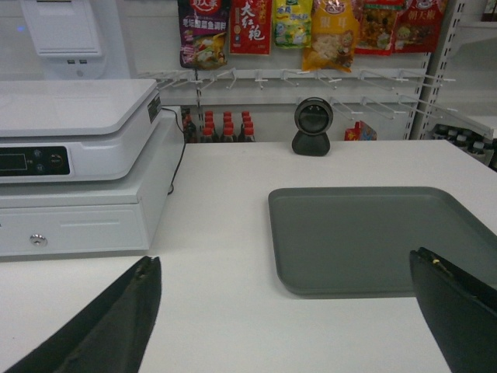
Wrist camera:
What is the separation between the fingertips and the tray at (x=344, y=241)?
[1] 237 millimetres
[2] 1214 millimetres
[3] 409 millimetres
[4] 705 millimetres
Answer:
3
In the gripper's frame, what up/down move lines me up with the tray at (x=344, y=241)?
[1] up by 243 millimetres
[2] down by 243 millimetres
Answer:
2
